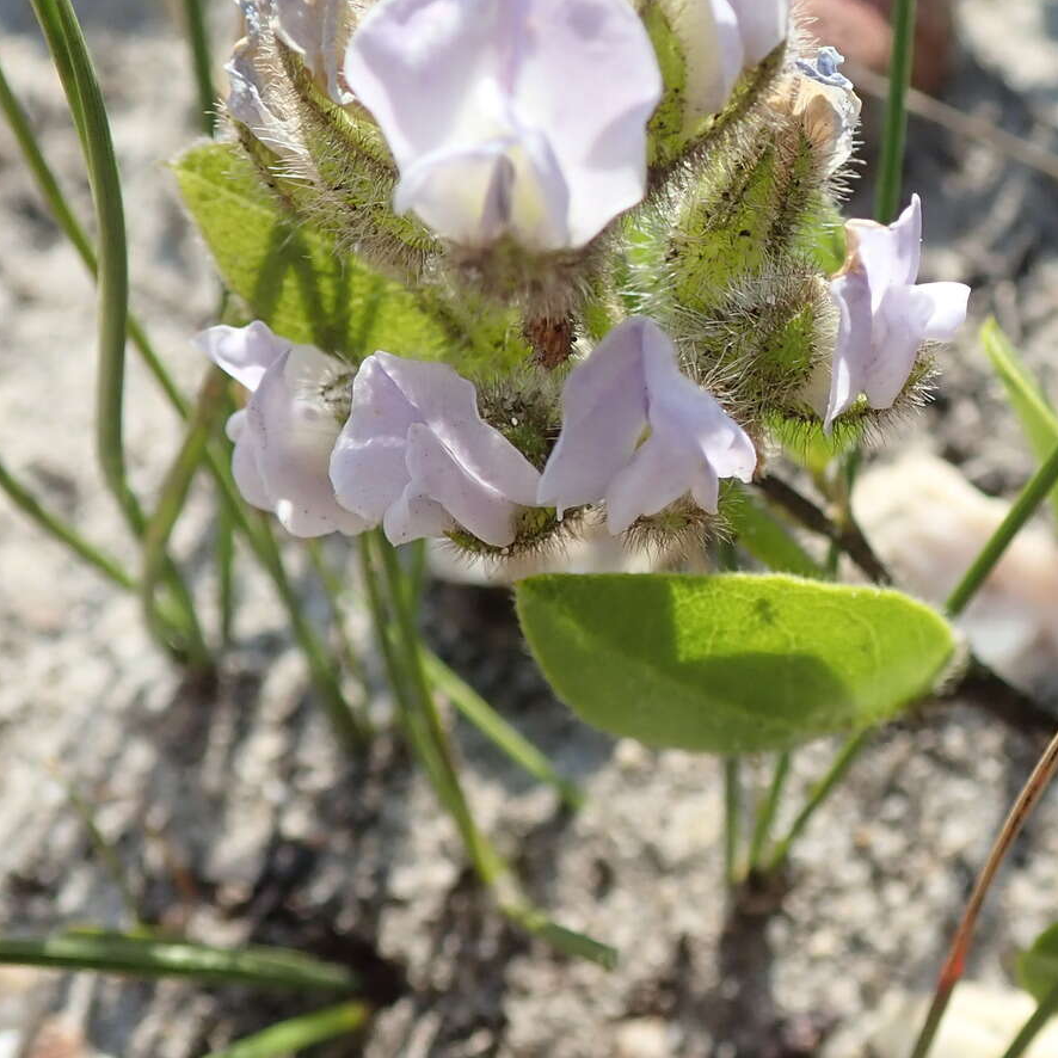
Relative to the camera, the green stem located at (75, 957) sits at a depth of 12.4 centimeters.
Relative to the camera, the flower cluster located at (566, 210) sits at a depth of 9.9 centimeters.
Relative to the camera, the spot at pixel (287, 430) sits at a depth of 10.8 centimeters.
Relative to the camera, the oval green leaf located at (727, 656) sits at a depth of 11.3 centimeters.
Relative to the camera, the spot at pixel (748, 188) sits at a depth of 11.0 centimeters.
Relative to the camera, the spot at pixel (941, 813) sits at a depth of 16.3 centimeters.
